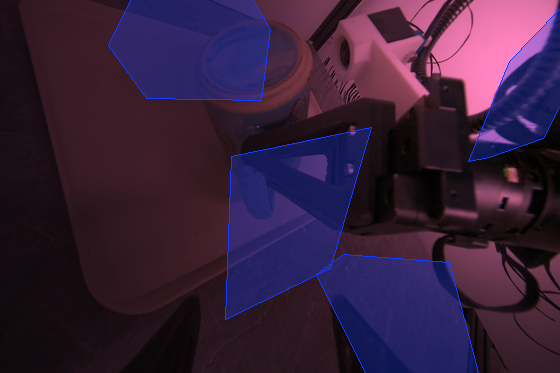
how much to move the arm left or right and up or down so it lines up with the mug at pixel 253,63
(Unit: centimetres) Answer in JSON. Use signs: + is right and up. {"right_cm": -0.6, "up_cm": 8.6}
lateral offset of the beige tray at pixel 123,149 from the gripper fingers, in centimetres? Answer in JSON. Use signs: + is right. {"right_cm": -11.8}
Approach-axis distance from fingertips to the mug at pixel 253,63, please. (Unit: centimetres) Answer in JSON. {"estimate_cm": 10.1}
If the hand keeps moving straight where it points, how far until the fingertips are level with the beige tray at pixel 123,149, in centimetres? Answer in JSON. {"estimate_cm": 11.8}
